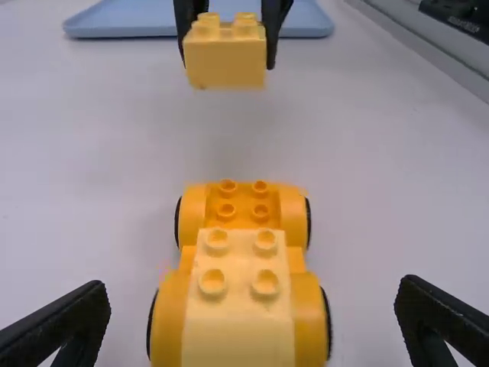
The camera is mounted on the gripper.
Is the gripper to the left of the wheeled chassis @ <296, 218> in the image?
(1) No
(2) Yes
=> (2) Yes
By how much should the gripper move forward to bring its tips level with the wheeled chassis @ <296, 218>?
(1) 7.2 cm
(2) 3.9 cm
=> (2) 3.9 cm
